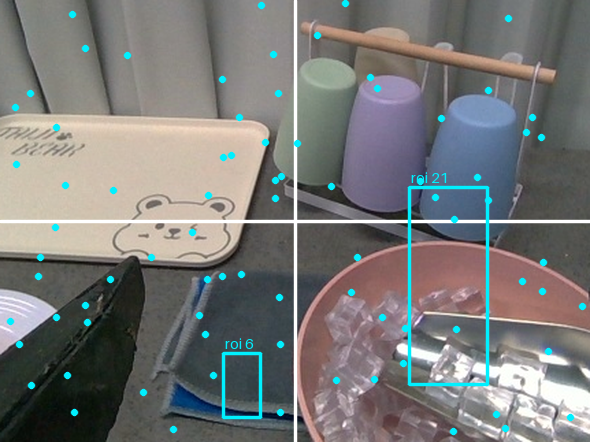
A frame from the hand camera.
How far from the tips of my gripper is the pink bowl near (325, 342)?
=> 25.8 cm.
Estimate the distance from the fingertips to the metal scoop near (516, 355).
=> 25.9 cm.
